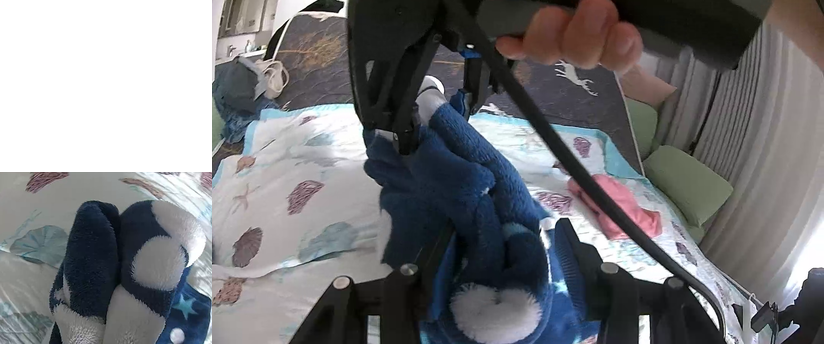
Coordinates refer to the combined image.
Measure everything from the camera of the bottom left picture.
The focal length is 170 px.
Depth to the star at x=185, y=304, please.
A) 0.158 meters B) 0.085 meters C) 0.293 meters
C
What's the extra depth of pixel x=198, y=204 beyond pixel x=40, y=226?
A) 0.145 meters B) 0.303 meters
A
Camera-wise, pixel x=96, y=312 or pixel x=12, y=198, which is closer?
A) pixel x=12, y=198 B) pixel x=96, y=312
B
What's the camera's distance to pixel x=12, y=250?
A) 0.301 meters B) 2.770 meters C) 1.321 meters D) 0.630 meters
A
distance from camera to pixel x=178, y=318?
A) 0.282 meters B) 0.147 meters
A
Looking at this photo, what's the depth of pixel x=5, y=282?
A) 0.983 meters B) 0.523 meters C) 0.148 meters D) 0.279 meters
D
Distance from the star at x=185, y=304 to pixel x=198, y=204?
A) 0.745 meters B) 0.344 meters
B
